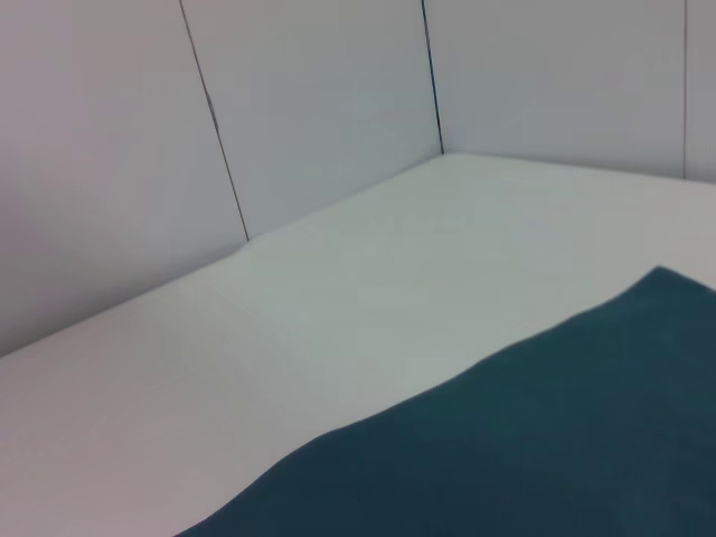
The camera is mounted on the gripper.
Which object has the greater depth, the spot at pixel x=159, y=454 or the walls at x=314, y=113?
Looks like the walls at x=314, y=113.

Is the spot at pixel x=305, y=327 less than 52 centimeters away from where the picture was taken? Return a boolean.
false

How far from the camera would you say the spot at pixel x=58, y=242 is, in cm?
77.0 centimeters from the camera.

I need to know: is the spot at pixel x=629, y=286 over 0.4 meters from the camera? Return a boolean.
true

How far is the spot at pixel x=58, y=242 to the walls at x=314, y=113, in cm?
Around 37.4 centimeters.

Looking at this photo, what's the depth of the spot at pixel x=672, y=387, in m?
It's roughly 0.480 meters from the lens.

